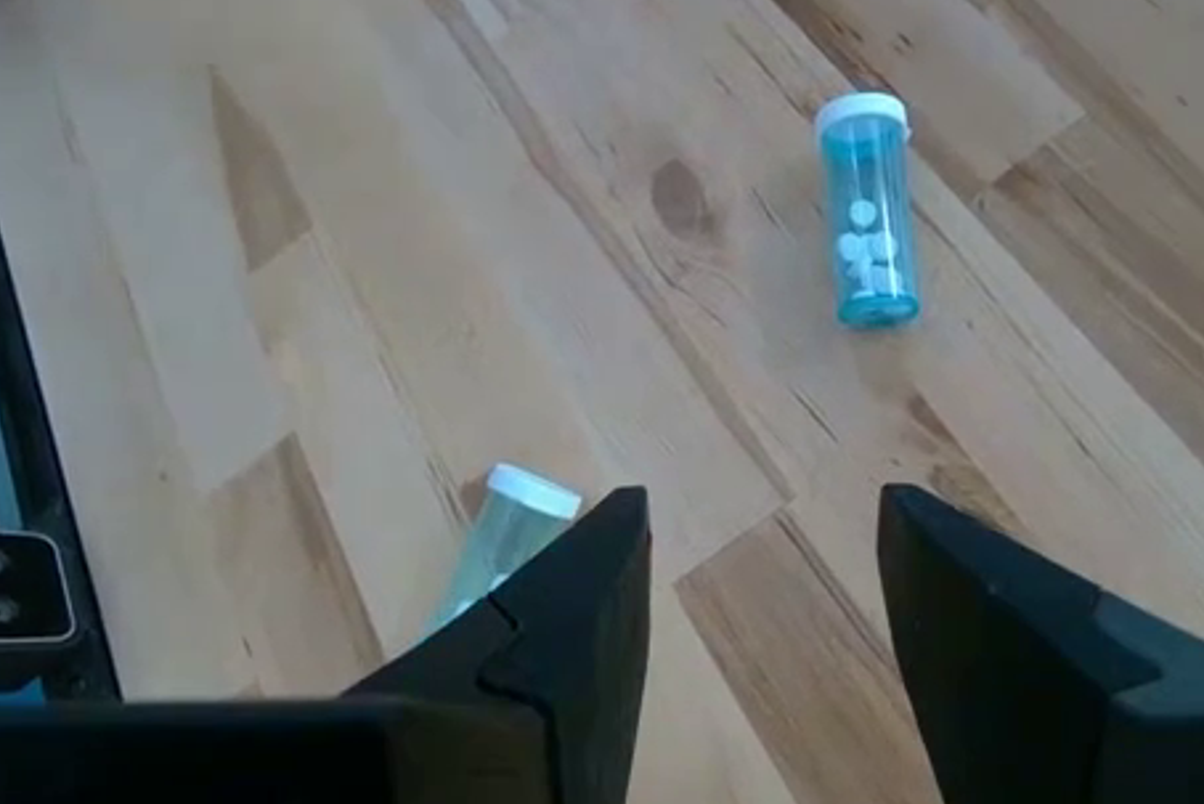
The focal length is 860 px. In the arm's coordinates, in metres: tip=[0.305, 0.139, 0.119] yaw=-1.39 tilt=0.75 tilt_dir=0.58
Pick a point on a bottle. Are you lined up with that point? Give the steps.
Bottle: at (865, 118)
Where the gripper would land if it went straight down: (904, 588)
Error right in the picture: about 0.001 m
Error up in the picture: about 0.126 m
Picture right, in the arm's axes = (cos(yaw), sin(yaw)) = (cos(-1.39), sin(-1.39)) = (0.180, -0.984)
Picture up, in the arm's axes = (-sin(yaw), cos(yaw)) = (0.984, 0.180)
Move = error right * picture right + error up * picture up = 0.001 * (0.180, -0.984) + 0.126 * (0.984, 0.180) = (0.124, 0.022) m
Target = tip + move = (0.305, 0.139) + (0.124, 0.022) = (0.429, 0.161) m
Length of the move = sqrt(0.124^2 + 0.022^2) = 0.126 m
Lined up (within 0.02 m)? 0.126 >= 0.02, so no
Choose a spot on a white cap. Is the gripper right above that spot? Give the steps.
White cap: at (529, 489)
Where the gripper would land if it went straight down: (904, 588)
Error right in the picture: about -0.097 m
Error up in the picture: about 0.027 m
Picture right, in the arm's axes = (cos(yaw), sin(yaw)) = (cos(-1.39), sin(-1.39)) = (0.180, -0.984)
Picture up, in the arm's axes = (-sin(yaw), cos(yaw)) = (0.984, 0.180)
Move = error right * picture right + error up * picture up = -0.097 * (0.180, -0.984) + 0.027 * (0.984, 0.180) = (0.009, 0.100) m
Target = tip + move = (0.305, 0.139) + (0.009, 0.100) = (0.314, 0.239) m
Length of the move = sqrt(0.009^2 + 0.100^2) = 0.100 m
Lined up (within 0.02 m)? 0.100 >= 0.02, so no
